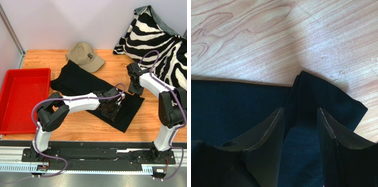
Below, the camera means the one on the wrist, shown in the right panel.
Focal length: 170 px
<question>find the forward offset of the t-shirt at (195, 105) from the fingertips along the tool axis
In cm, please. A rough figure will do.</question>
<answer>2 cm</answer>
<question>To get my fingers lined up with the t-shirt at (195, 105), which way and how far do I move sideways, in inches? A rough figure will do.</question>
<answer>4 in left</answer>
